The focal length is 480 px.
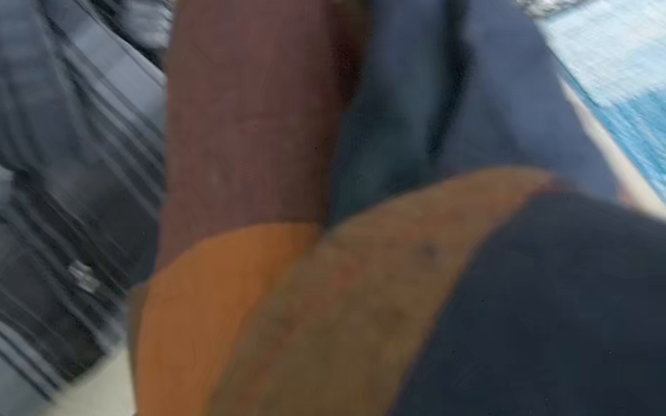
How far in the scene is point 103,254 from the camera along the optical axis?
0.217m

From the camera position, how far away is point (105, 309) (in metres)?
0.215

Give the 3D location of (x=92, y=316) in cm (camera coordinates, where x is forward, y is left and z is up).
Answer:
(21.1, 11.5, -4.9)

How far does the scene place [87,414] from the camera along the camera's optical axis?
238 millimetres

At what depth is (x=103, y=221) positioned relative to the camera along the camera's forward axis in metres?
0.217

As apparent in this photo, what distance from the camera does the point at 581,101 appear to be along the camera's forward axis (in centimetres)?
60.1

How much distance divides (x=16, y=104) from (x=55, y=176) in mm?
36

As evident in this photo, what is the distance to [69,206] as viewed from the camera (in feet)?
0.691

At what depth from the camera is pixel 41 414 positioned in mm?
193

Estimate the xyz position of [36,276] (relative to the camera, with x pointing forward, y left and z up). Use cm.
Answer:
(19.7, 13.6, -3.0)

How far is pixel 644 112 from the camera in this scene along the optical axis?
62.1cm

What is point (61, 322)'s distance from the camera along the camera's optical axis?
0.657ft

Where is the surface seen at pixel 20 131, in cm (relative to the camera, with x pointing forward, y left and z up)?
(18.8, 13.7, 3.1)
